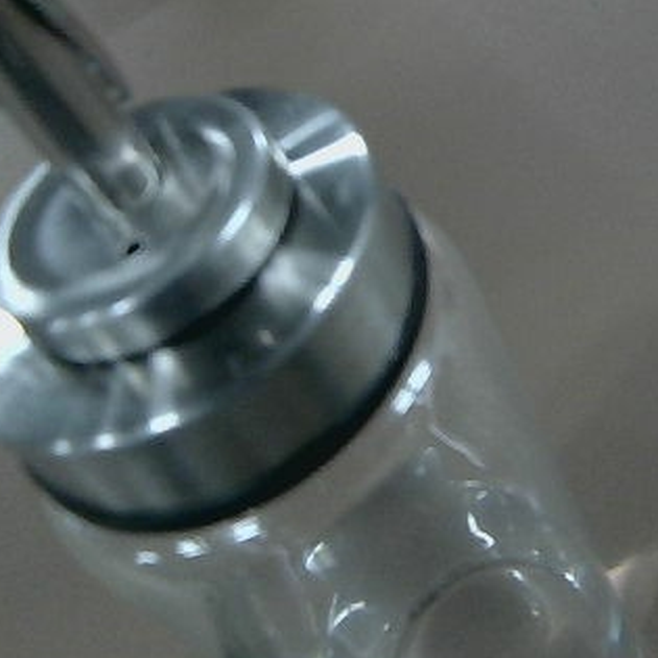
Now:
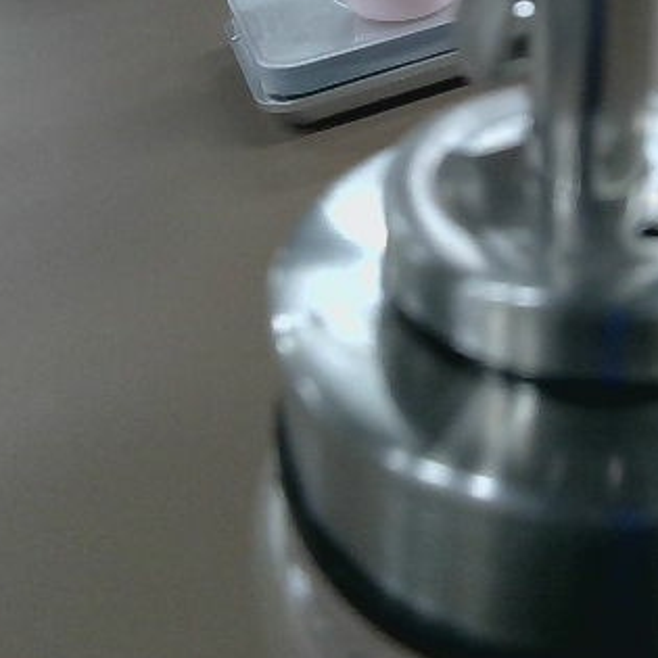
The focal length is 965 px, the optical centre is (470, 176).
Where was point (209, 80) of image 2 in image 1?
out of view
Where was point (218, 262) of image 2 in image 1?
hidden
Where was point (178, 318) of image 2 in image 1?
hidden
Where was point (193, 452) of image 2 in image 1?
hidden
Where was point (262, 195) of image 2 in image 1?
[108, 31]
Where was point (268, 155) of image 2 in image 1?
out of view
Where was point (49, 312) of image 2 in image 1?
out of view
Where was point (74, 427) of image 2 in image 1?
out of view
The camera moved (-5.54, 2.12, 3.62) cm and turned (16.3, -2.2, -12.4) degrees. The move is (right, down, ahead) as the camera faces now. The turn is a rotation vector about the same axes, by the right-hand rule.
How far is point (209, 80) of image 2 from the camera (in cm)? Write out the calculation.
Same point in image 1: out of view, so can't triangulate
Depth by eye ≈ 55.3 cm
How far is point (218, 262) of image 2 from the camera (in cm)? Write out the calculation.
Same point in image 1: hidden, so can't triangulate
Depth by eye ≈ 39.0 cm
